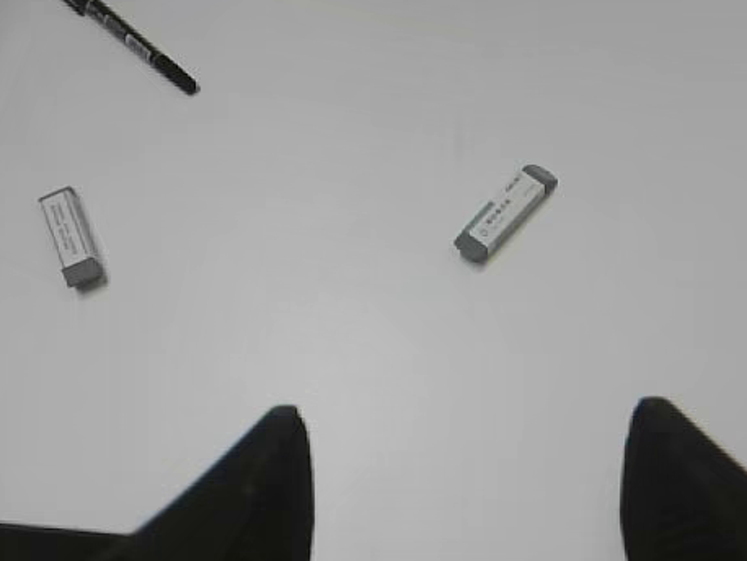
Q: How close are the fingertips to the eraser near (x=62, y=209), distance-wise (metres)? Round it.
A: 0.35 m
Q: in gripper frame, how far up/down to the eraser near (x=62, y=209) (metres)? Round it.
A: 0.05 m down
